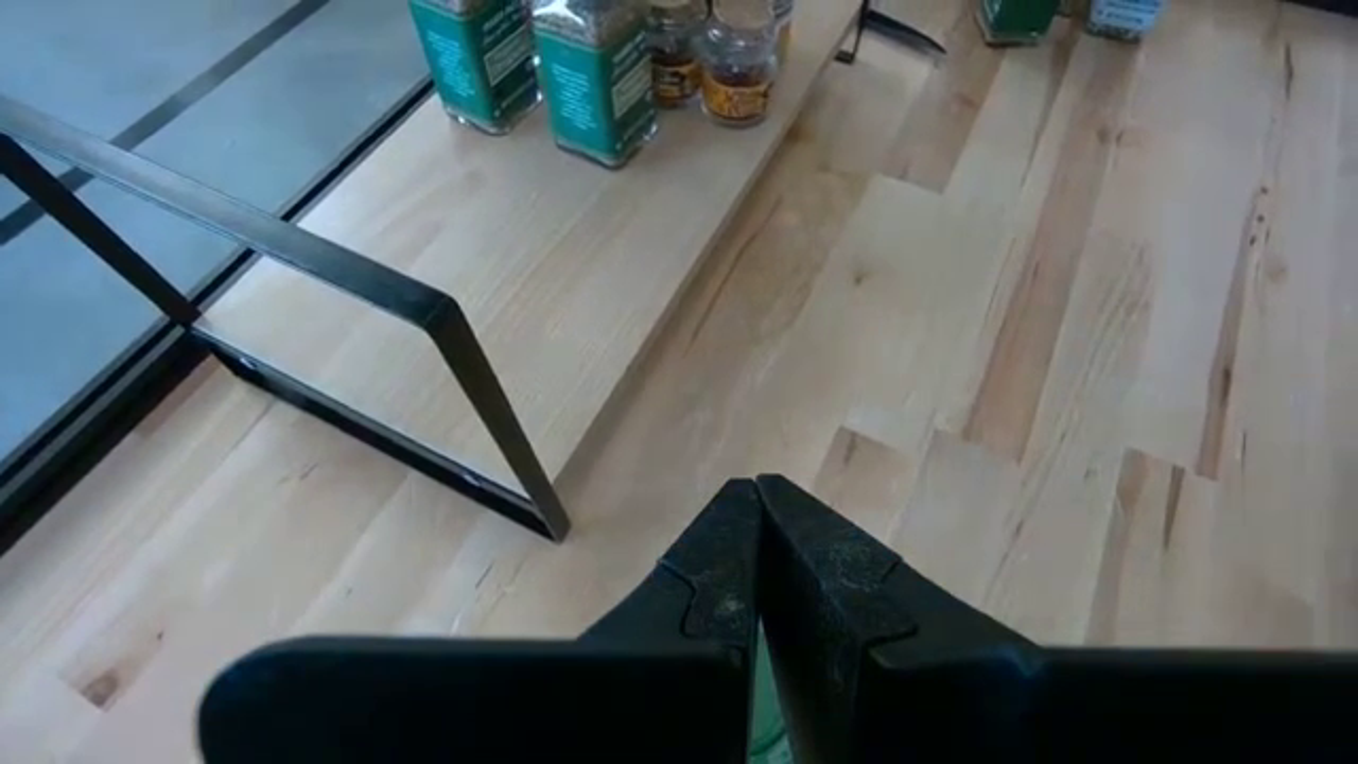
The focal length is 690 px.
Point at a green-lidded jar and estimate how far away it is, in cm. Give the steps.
Location: (586, 128)
Edges: (542, 86), (650, 77)
Size in the image = √((650 - 542)² + (86 - 77)²) = 108 px
Physical size ≈ 5.5 cm
Distance = focal length × physical size / size in the image = 690 × 5.5 / 108 = 35.1 cm
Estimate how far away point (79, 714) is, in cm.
27.8
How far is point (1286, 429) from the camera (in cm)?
34.6
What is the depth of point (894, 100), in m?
0.473
